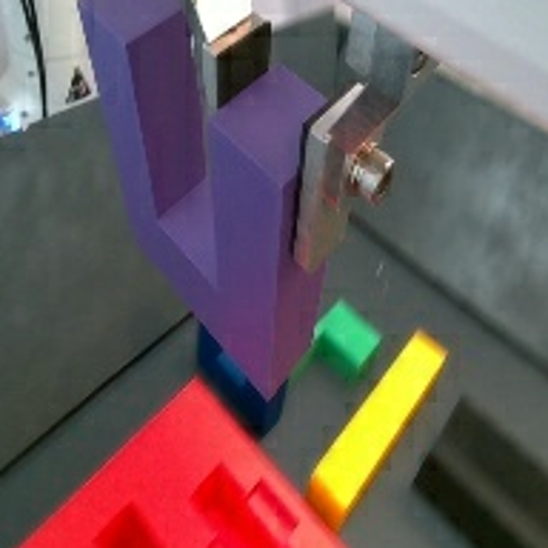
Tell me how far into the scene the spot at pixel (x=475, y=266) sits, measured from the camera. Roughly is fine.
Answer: ~61cm
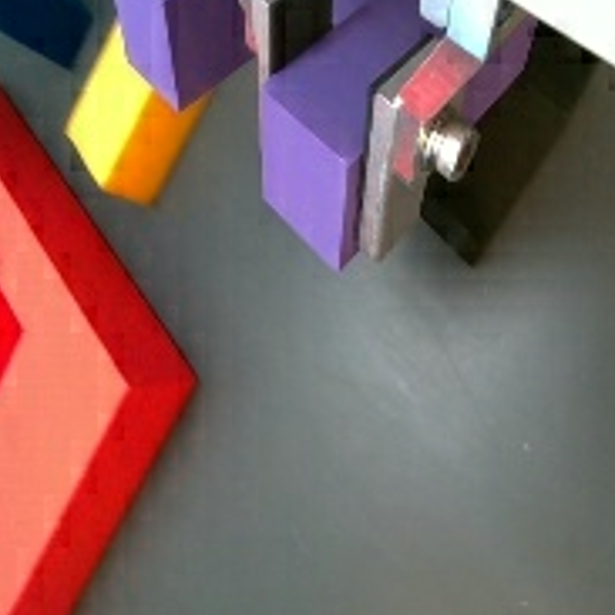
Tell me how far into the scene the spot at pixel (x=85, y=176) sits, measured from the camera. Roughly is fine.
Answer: ~31cm
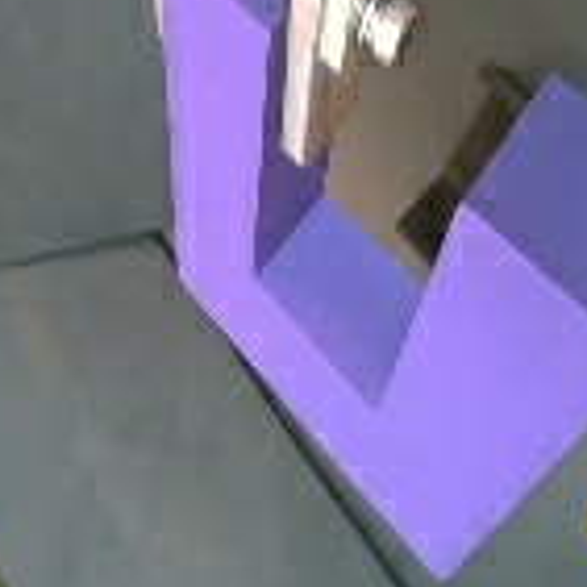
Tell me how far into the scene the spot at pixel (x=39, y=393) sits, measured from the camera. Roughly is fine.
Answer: ~48cm
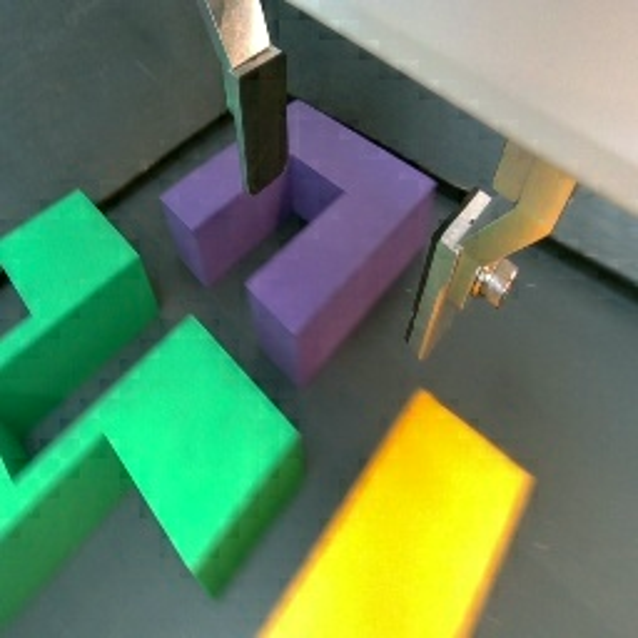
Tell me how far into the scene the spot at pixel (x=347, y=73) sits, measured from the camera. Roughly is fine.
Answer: ~27cm
